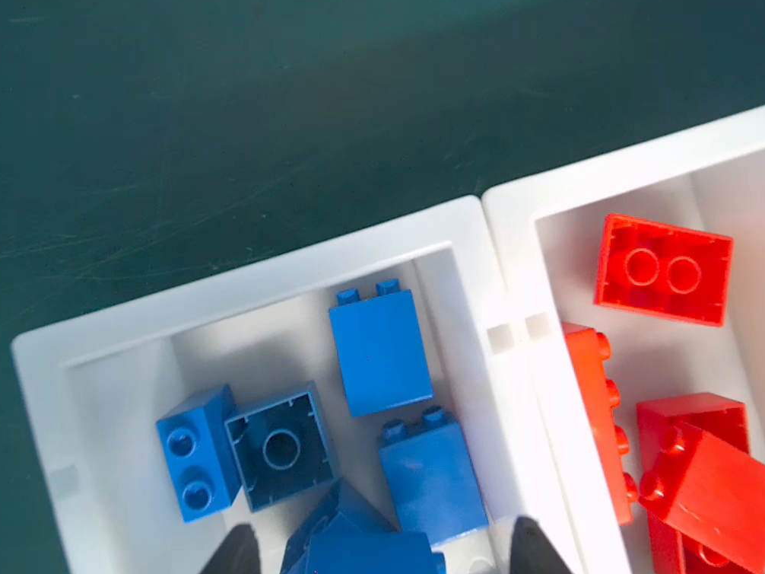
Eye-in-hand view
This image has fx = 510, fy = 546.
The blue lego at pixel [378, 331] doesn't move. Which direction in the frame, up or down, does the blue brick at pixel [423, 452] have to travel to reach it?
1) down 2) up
2
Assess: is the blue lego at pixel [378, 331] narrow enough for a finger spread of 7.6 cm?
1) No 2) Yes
2
